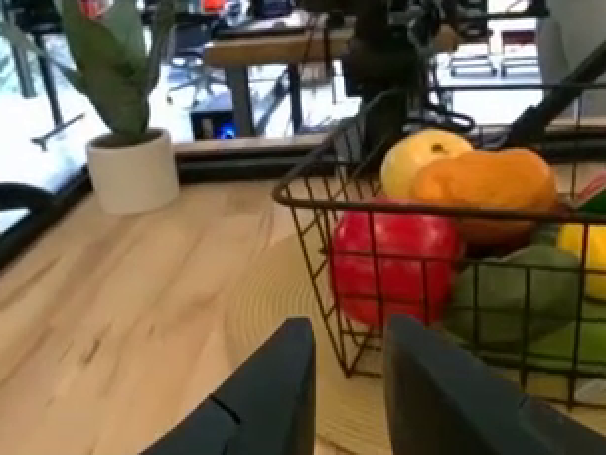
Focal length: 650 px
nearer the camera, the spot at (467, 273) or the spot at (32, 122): spot at (467, 273)
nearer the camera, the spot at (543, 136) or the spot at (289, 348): spot at (289, 348)
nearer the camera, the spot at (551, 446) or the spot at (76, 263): spot at (551, 446)
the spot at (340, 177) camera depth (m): 0.751
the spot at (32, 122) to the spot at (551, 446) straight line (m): 5.138
